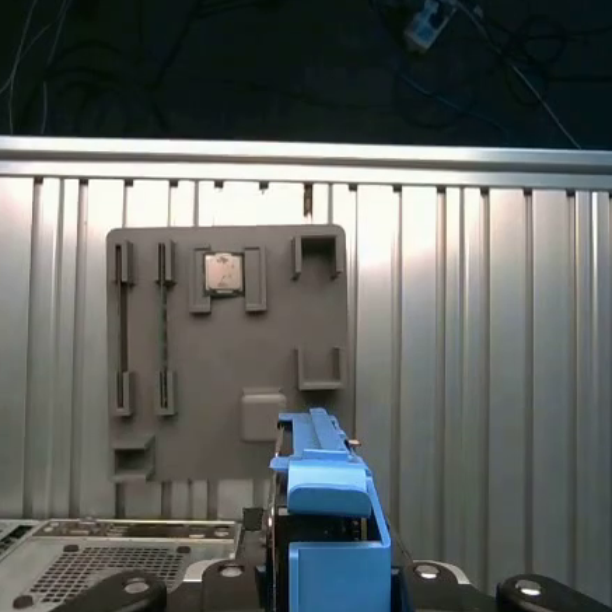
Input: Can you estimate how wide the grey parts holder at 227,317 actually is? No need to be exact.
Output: approximately 20 cm
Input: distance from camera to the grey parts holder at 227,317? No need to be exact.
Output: approximately 48 cm
